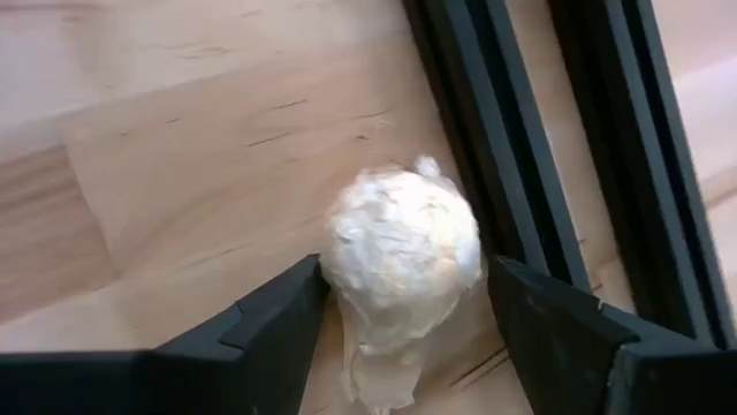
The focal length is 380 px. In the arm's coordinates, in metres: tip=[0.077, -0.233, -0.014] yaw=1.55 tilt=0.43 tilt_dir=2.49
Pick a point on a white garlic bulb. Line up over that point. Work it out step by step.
White garlic bulb: pixel (401, 256)
Going straight down, the gripper lands at: (414, 272)
Error right in the image ≈ -0.010 m
Error up in the image ≈ 0.008 m
Image right, in the arm's axes = (cos(yaw), sin(yaw)) = (cos(1.55), sin(1.55)) = (0.021, 1.000)
Image up, in the arm's axes = (-sin(yaw), cos(yaw)) = (-1.000, 0.021)
Move = error right · image right + error up · image up = -0.010 · (0.021, 1.000) + 0.008 · (-1.000, 0.021) = (-0.008, -0.010) m
Target = tip + move = (0.077, -0.233) + (-0.008, -0.010) = (0.069, -0.243) m
Distance to move = √((-0.008)² + (-0.010)²) = 0.013 m
Already lined up (within 0.02 m)? 0.013 < 0.02, so yes
